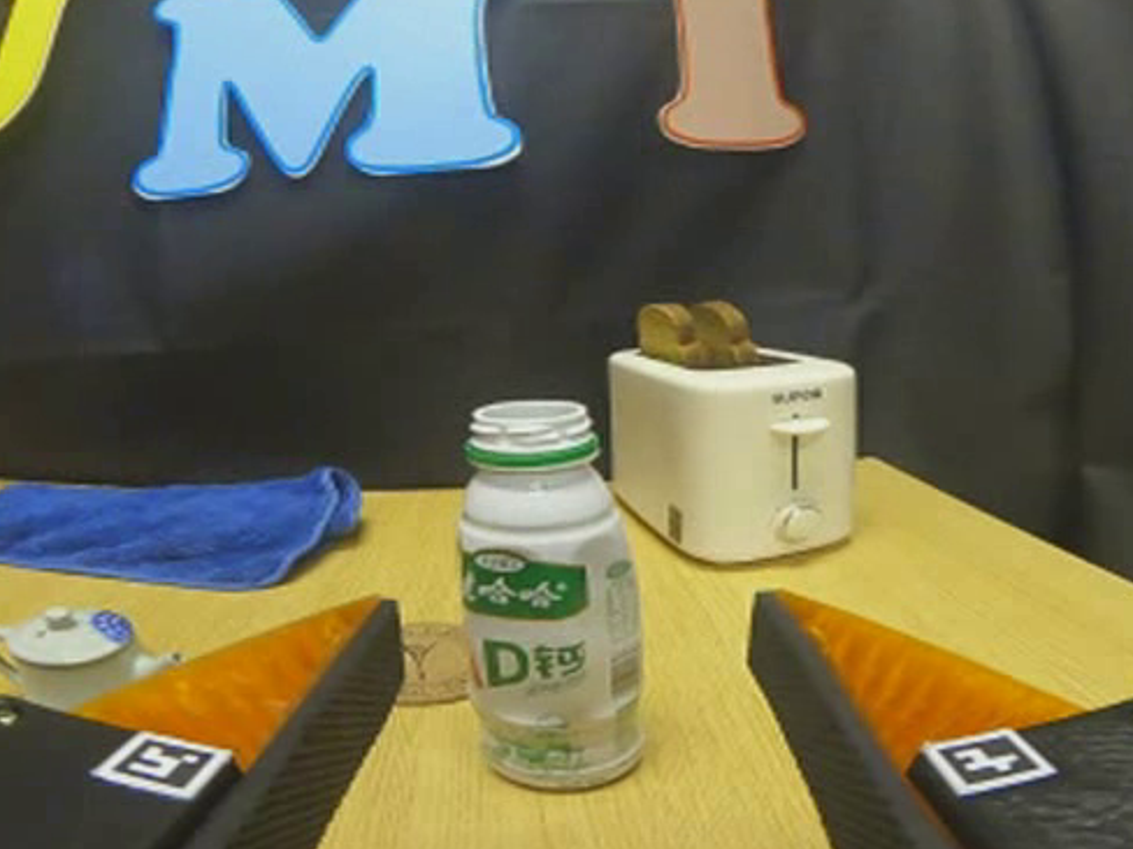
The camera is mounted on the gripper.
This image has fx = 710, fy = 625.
Does moving the bottle to where the blue towel near 152,534 is mean moving it farther from the camera or closer to the camera?
(1) closer
(2) farther
Answer: (2) farther
Versus the bottle, is the white toaster further right or further left in the image?
(1) left
(2) right
Answer: (2) right
From the camera's view, to reach the round coaster near 430,639, which way must the blue towel near 152,534 travel horizontally?
(1) right
(2) left
Answer: (1) right
is the bottle more than 10 cm across
(1) No
(2) Yes
Answer: (1) No
Which vertical direction in the image is the round coaster near 430,639 from the white toaster? Select up or down.
(1) down
(2) up
Answer: (1) down
If the robot picked up the bottle and set it down at the white toaster, would the object move farther from the camera or closer to the camera?
(1) farther
(2) closer
Answer: (1) farther
Relative to the camera, is the bottle closer or farther than the round coaster near 430,639?
(1) farther
(2) closer
Answer: (2) closer
